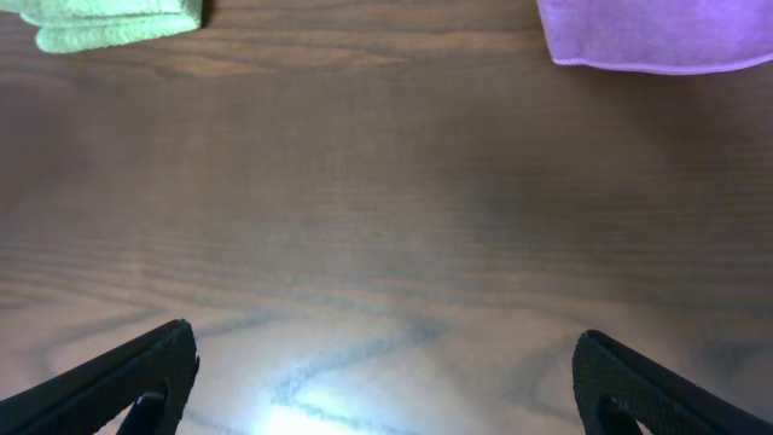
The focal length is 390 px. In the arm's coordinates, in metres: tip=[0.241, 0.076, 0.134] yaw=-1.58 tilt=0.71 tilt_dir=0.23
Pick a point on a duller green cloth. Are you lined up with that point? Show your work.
Duller green cloth: at (85, 24)
Going straight down, the gripper lands at: (432, 336)
Error right in the picture ≈ -0.274 m
Error up in the picture ≈ 0.240 m
Picture right, in the arm's axes = (cos(yaw), sin(yaw)) = (cos(-1.58), sin(-1.58)) = (-0.009, -1.000)
Picture up, in the arm's axes = (-sin(yaw), cos(yaw)) = (1.000, -0.009)
Move = error right × picture right + error up × picture up = -0.274 × (-0.009, -1.000) + 0.240 × (1.000, -0.009) = (0.242, 0.272) m
Target = tip + move = (0.241, 0.076) + (0.242, 0.272) = (0.483, 0.348) m
Length of the move = √(0.242² + 0.272²) = 0.364 m
Lined up (within 0.02 m)? 0.364 ≥ 0.02, so no
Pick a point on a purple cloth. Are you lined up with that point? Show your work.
Purple cloth: at (661, 36)
Going straight down, the gripper lands at: (432, 336)
Error right in the picture ≈ 0.141 m
Error up in the picture ≈ 0.171 m
Picture right, in the arm's axes = (cos(yaw), sin(yaw)) = (cos(-1.58), sin(-1.58)) = (-0.009, -1.000)
Picture up, in the arm's axes = (-sin(yaw), cos(yaw)) = (1.000, -0.009)
Move = error right × picture right + error up × picture up = 0.141 × (-0.009, -1.000) + 0.171 × (1.000, -0.009) = (0.170, -0.143) m
Target = tip + move = (0.241, 0.076) + (0.170, -0.143) = (0.411, -0.067) m
Length of the move = √(0.170² + (-0.143)²) = 0.222 m
Lined up (within 0.02 m)? 0.222 ≥ 0.02, so no
